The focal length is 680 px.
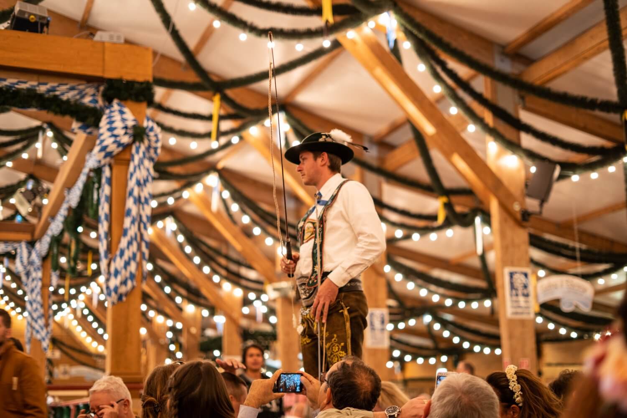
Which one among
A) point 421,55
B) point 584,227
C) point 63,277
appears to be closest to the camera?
point 421,55

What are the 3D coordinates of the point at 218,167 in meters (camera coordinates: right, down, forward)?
(-1.62, -0.71, 11.64)

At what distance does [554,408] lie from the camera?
6.82 ft

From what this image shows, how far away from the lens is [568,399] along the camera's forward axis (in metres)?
2.21

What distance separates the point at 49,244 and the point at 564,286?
6549 mm

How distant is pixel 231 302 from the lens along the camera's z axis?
15570 millimetres

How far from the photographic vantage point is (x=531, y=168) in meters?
6.92

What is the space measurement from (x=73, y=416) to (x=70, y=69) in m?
2.21

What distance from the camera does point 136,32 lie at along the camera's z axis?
28.4 feet

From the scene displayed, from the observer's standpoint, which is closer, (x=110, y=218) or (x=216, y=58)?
(x=110, y=218)

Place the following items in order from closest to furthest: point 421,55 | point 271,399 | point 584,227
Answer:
point 271,399, point 421,55, point 584,227

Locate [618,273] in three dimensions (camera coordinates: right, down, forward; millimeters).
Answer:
(4926, 1050, 11023)

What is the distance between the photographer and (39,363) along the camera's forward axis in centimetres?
949

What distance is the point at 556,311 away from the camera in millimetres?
10539

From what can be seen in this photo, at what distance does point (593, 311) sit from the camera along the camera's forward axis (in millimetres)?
12102

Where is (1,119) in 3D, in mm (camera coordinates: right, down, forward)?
(-4969, -1428, 10867)

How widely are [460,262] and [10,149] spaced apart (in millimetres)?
8160

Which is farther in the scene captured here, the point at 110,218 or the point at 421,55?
the point at 421,55

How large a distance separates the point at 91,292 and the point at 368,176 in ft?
46.9

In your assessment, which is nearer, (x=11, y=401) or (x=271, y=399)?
(x=271, y=399)

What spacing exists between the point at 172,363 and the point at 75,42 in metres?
2.70

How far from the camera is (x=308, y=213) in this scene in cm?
285

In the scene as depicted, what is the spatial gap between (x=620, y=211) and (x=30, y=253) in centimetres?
825
